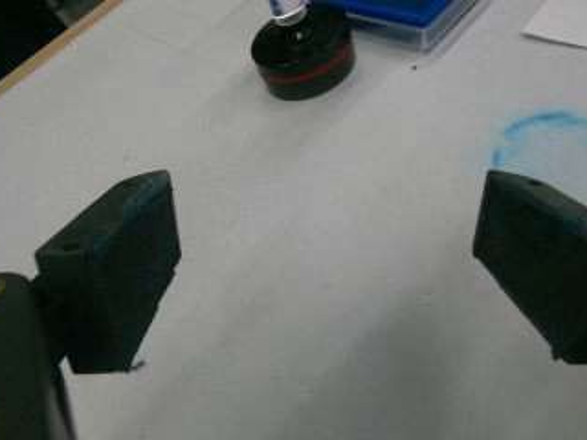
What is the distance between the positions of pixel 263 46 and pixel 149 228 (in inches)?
5.73

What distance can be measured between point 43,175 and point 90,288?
22.2 cm

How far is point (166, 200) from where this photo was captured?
0.10 m

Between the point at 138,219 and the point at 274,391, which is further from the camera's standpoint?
the point at 274,391

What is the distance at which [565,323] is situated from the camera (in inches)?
2.91

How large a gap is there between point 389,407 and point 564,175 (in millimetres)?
100

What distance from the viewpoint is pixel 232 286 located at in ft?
0.52

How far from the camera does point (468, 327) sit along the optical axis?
0.395 feet

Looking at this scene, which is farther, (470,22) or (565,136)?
(470,22)

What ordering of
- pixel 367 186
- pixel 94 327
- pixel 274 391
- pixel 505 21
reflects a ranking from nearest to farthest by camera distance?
pixel 94 327 → pixel 274 391 → pixel 367 186 → pixel 505 21

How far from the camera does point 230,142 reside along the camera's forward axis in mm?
207

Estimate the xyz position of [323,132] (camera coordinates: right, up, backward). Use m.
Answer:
(0.014, 0.041, -0.188)

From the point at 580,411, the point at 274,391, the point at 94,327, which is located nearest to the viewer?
the point at 94,327

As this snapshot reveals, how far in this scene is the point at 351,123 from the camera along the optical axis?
0.18m

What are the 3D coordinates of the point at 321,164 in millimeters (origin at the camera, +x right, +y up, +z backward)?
(13, 25, -177)

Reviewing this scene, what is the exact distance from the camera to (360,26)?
216 millimetres

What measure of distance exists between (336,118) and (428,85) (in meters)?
0.04

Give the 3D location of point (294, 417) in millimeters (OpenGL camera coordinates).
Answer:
(0, -62, -123)

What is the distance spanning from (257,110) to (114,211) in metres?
0.14

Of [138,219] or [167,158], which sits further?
[167,158]

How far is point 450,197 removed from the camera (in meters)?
0.15

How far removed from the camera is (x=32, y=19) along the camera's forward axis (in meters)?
1.38

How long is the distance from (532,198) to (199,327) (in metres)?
0.12
